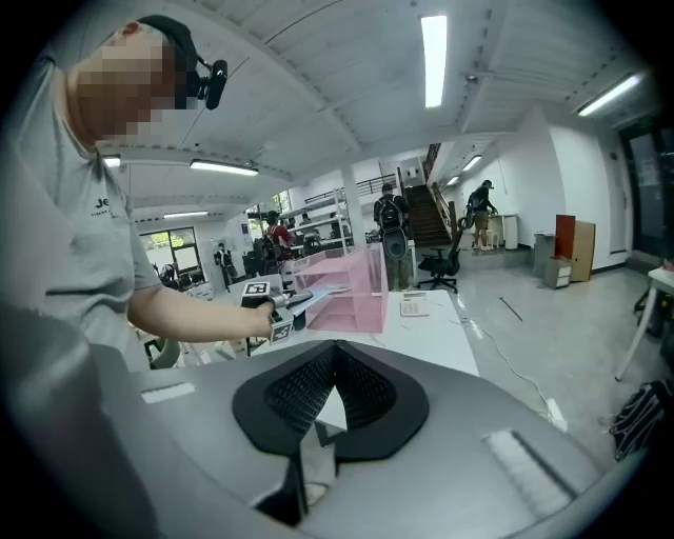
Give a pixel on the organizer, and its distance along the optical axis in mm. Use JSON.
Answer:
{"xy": [358, 291], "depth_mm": 599}

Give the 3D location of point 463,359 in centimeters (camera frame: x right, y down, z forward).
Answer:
(32.2, 24.8, 30.9)

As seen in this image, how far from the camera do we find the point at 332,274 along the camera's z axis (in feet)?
1.84

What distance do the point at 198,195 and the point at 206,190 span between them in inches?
14.38

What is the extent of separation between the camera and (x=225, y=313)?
0.27m

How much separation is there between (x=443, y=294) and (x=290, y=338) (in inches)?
28.16

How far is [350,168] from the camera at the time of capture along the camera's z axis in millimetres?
3142

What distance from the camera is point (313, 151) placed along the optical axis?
2.82 meters

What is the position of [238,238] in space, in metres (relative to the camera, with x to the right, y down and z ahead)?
(-3.957, -0.976, 5.714)

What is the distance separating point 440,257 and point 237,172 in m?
3.59

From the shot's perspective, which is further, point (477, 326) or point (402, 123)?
point (402, 123)

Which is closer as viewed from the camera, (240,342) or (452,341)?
(452,341)

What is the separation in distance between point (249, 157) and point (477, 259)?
4.91 m

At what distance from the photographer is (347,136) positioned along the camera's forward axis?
7.230 ft

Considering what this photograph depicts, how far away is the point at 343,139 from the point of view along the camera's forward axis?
2582mm

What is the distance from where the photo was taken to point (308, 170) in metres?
3.52

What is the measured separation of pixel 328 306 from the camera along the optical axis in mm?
613

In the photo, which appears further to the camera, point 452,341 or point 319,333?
point 319,333
